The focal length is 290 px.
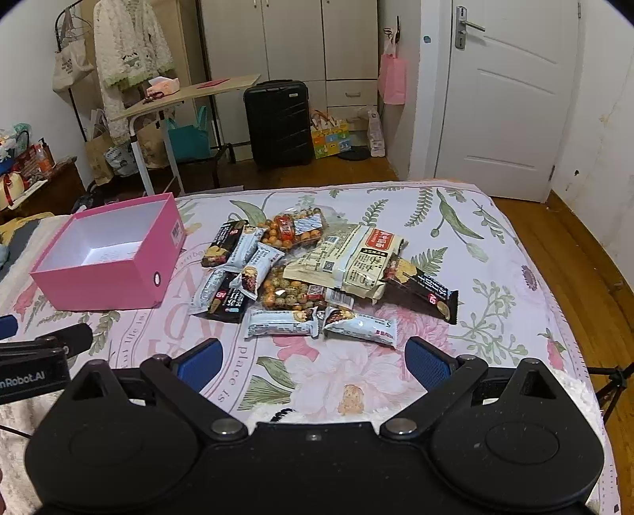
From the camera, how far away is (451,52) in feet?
3.091

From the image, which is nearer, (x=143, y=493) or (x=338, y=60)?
(x=143, y=493)

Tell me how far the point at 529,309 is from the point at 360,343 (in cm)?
29.3

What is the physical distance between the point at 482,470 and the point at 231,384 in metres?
0.361

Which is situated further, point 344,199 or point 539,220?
point 539,220

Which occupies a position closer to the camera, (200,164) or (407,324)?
(407,324)

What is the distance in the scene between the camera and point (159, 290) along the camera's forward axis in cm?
45.5

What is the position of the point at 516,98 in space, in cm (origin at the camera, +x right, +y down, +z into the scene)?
(104.1, -90.6, 103.3)

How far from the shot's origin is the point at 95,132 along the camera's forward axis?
1399 millimetres

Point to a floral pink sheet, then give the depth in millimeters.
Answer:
[456, 237], 517 millimeters

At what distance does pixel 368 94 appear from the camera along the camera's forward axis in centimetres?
167.5

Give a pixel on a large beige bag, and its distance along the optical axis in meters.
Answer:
[348, 261], 0.417 meters

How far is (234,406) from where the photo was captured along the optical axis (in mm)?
333

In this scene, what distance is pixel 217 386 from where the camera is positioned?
35.4 cm

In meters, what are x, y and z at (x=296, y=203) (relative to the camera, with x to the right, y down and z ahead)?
(-0.036, -0.159, 0.642)

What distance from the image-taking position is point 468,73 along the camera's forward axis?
100.0 centimetres

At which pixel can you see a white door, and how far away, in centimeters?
(512, 99), 104.1 centimeters

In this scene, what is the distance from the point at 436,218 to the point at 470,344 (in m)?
0.297

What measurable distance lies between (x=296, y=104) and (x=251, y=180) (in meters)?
0.530

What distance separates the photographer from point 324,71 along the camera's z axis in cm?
153.4
